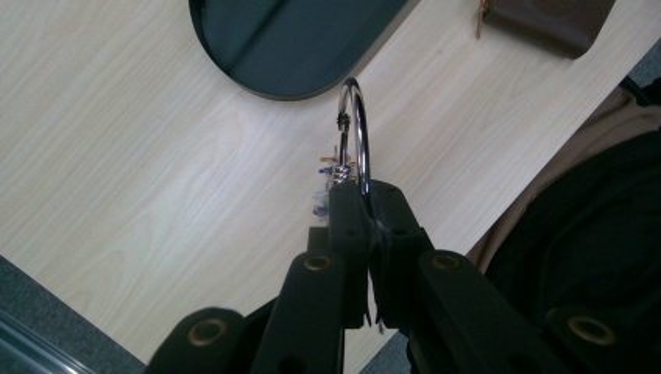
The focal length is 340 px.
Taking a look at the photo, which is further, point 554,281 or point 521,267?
point 521,267

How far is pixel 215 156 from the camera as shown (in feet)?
1.014

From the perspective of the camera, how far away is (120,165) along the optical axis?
30.5 centimetres

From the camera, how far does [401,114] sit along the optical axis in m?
0.315

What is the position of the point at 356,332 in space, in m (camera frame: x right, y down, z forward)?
(0.025, 0.143, 0.331)

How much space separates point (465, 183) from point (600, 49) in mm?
181

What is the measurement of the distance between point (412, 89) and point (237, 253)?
224 millimetres

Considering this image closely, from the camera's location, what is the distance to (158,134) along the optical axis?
0.305m

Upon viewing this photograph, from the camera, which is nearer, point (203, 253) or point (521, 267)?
point (203, 253)

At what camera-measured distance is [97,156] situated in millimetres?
303

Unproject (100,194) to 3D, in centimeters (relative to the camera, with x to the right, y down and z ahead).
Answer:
(-21.0, 0.6, 30.6)

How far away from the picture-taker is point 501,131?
321 millimetres

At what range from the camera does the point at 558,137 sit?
32.4cm

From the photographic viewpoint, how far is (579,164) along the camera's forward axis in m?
0.382

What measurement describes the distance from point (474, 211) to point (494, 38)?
0.537 feet

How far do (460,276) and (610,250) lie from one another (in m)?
0.388

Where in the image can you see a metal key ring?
(354, 133)
